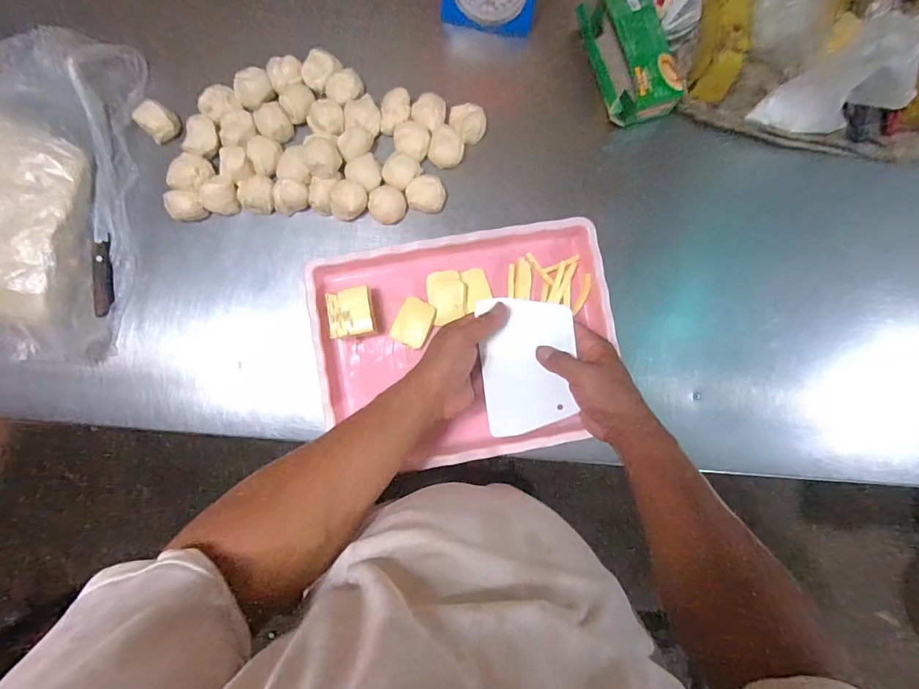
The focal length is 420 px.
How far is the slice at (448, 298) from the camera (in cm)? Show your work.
Edge pixels: (446, 270), (445, 324)
True span ~ 7.0 cm
Span in pixels = sqrt((446 - 445)**2 + (324 - 270)**2) = 54 px
Depth = focal length * true span / span in pixels = 420 * 7.0 / 54 = 54.4 cm
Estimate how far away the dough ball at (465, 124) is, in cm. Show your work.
Edge pixels: (467, 102), (467, 144)
True span ~ 5.6 cm
Span in pixels = 144 - 102 = 42 px
Depth = focal length * true span / span in pixels = 420 * 5.6 / 42 = 56.0 cm
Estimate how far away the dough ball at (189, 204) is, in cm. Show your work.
Edge pixels: (166, 211), (208, 211)
True span ~ 5.3 cm
Span in pixels = 208 - 166 = 42 px
Depth = focal length * true span / span in pixels = 420 * 5.3 / 42 = 53.0 cm
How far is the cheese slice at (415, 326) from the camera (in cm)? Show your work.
Edge pixels: (424, 301), (403, 344)
True span ~ 6.2 cm
Span in pixels = sqrt((424 - 403)**2 + (344 - 301)**2) = 48 px
Depth = focal length * true span / span in pixels = 420 * 6.2 / 48 = 54.2 cm
